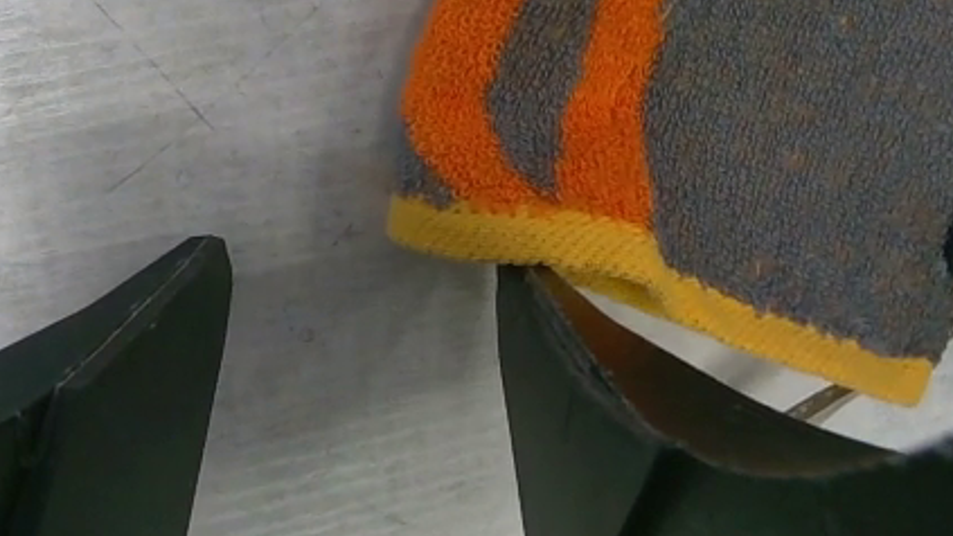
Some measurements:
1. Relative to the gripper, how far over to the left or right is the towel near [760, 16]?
Compared with the fingertips, the towel near [760, 16] sits off to the side by 70 mm right.
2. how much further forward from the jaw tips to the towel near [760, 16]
The approach-axis offset between the TCP and the towel near [760, 16] is 38 mm.
